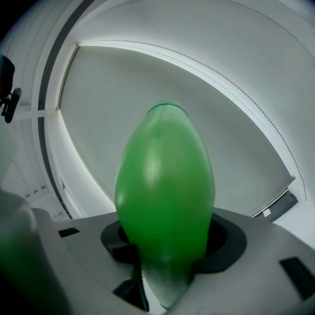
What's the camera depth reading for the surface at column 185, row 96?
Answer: Approximately 23.4 centimetres.
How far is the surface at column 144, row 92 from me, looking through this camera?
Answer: Approximately 28.9 centimetres.
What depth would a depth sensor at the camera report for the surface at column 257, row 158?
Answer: Approximately 17.6 centimetres.
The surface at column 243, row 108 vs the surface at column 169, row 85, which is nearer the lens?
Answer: The surface at column 243, row 108.
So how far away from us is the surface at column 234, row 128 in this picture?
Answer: Approximately 19.4 centimetres.
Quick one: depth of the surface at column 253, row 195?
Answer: Approximately 19.7 centimetres.
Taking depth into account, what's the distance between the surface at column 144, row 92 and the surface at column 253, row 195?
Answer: Approximately 51.6 centimetres.
